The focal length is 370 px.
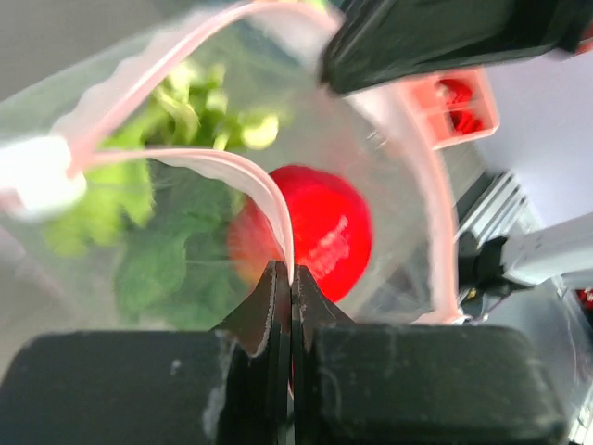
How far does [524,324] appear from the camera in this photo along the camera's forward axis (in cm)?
74.7

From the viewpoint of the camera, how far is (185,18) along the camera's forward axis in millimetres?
503

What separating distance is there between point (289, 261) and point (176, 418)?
111 millimetres

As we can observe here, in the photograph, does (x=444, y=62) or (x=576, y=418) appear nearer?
(x=444, y=62)

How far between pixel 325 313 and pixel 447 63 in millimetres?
94

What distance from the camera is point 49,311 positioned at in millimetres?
378

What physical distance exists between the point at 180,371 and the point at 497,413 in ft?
0.087

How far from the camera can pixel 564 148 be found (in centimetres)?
70.5

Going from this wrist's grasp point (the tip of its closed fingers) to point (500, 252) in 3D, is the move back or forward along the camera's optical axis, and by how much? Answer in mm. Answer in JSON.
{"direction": "forward", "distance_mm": 395}

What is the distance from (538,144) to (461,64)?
0.760 metres

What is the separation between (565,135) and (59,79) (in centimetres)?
83.8

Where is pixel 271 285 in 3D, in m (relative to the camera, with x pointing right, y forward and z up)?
(-0.008, 0.113, -0.019)

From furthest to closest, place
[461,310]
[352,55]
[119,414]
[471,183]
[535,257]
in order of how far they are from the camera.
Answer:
[471,183] → [461,310] → [535,257] → [352,55] → [119,414]

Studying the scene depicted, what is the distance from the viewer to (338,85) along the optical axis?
4.48 inches

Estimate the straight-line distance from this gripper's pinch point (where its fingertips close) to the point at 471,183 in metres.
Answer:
0.705

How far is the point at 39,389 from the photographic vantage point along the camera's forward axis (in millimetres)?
30

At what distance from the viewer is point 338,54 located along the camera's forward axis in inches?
4.24

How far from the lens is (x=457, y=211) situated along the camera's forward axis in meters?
0.715

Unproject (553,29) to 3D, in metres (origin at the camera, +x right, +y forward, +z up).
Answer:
(0.086, 0.121, 0.065)

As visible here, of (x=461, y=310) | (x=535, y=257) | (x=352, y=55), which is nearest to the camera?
(x=352, y=55)

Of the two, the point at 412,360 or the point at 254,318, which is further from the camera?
the point at 254,318

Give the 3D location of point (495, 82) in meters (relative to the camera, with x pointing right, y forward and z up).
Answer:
(0.397, 0.723, 0.286)

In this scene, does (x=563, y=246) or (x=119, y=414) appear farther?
(x=563, y=246)

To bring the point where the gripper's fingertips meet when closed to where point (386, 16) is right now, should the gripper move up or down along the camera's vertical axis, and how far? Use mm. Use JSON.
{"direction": "up", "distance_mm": 79}

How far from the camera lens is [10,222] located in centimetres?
37.0

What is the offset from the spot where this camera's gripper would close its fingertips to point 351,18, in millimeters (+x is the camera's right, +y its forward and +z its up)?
(19, -44, 78)

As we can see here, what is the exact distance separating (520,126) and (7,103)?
2.793ft
